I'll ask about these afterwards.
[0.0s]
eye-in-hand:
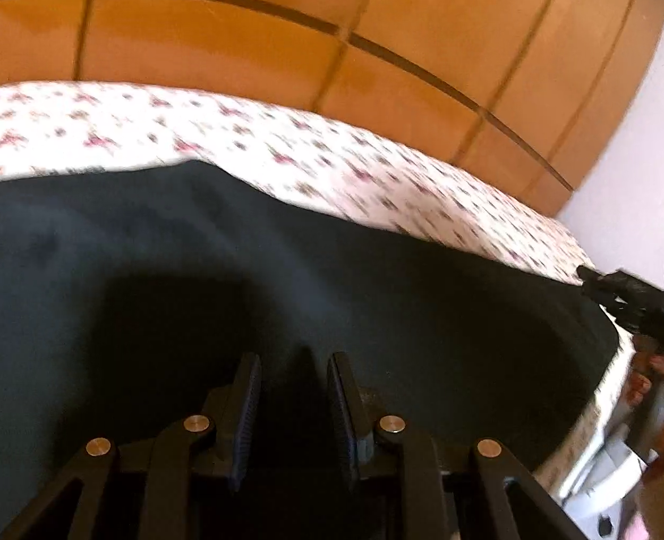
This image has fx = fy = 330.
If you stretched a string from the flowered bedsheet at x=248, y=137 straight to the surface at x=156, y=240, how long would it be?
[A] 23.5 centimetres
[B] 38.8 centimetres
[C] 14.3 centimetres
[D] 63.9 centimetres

A

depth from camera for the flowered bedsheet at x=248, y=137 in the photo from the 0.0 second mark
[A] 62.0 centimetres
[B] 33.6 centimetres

B

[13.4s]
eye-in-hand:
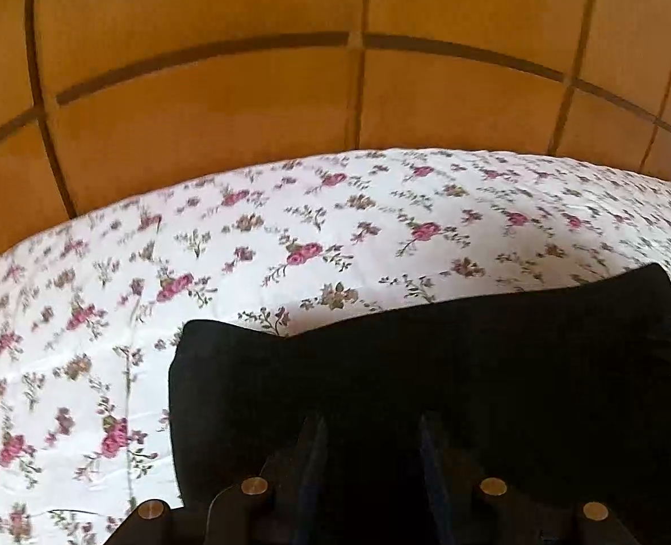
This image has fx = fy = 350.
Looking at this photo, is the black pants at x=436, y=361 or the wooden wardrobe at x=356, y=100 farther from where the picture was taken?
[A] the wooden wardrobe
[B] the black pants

A

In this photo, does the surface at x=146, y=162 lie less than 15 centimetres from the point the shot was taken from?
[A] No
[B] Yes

A

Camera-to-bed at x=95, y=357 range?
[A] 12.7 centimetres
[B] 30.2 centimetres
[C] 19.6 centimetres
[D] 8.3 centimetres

C

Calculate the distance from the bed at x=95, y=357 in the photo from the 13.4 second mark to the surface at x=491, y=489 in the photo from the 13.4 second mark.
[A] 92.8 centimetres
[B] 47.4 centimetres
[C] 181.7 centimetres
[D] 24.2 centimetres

D

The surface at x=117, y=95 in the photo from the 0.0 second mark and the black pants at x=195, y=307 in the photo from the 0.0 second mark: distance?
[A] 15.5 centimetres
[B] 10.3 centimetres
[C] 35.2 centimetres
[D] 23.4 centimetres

C

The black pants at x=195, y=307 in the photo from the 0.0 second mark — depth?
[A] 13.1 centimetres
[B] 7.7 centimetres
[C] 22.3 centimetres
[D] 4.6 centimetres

A

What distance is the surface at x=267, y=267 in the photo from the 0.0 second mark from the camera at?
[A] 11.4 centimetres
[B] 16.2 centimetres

B

